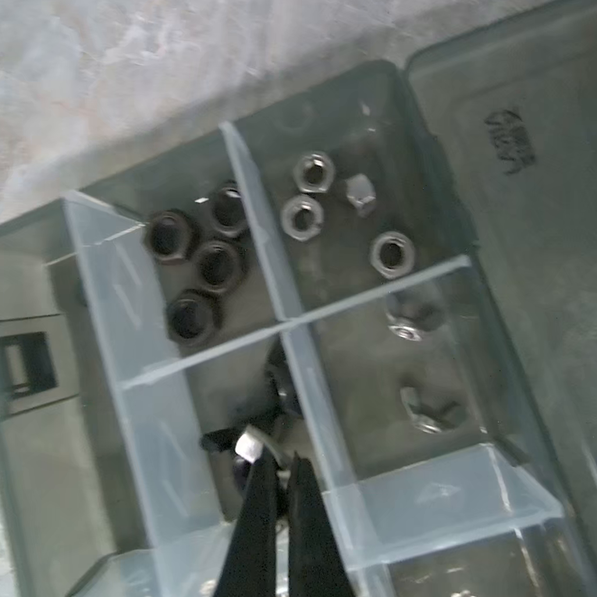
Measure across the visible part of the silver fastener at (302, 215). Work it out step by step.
Physical size ≈ 2.0 cm
Edge pixels: (302, 195), (302, 241)
Size in the image = 241 − 195 = 46 px
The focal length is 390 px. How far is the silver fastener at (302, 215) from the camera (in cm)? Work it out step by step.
Distance = focal length × physical size / size in the image = 390 × 2.0 / 46 = 17.0 cm
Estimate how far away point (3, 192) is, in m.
0.22
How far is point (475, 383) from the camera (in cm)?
17.3
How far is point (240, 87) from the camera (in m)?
0.21
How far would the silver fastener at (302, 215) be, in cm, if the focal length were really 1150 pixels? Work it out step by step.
Distance = focal length × physical size / size in the image = 1150 × 2.0 / 46 = 50.0 cm
